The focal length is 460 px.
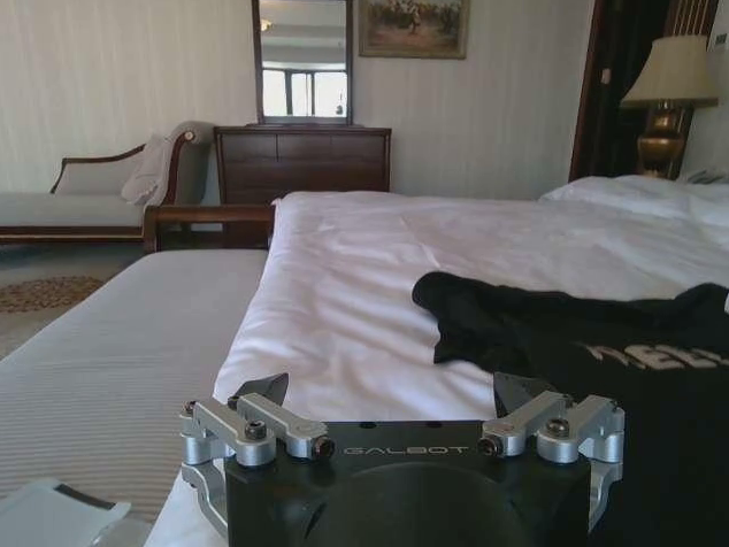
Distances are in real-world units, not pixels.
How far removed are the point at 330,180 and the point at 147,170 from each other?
1.192 m

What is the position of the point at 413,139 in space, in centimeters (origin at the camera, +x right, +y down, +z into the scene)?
(37.9, -103.6, 351.9)

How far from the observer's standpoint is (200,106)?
3.321 metres

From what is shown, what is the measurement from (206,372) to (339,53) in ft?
9.938

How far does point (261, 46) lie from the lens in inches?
125.79

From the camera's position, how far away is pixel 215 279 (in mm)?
1261

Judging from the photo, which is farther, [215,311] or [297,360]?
[215,311]

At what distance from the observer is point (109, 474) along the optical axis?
0.539m

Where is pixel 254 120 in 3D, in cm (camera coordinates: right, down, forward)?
(-81.2, -113.7, 337.3)

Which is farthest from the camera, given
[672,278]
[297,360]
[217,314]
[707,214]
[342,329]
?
[707,214]

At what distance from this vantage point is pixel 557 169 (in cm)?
368.3

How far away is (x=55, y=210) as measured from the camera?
2.812 metres

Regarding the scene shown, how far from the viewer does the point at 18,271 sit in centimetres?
279.0

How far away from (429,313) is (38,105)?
3.788 metres

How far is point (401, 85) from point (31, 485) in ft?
11.119

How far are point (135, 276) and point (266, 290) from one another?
758mm

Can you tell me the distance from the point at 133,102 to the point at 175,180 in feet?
3.260

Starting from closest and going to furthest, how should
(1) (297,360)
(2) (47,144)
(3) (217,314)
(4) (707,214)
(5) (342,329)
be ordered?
(1) (297,360)
(5) (342,329)
(3) (217,314)
(4) (707,214)
(2) (47,144)

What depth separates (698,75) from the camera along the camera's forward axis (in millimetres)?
2158

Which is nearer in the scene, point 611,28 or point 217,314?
point 217,314

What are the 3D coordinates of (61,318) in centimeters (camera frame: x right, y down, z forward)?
(-66.8, 10.0, 99.7)

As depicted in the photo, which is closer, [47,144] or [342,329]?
[342,329]

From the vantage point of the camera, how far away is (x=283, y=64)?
3242mm
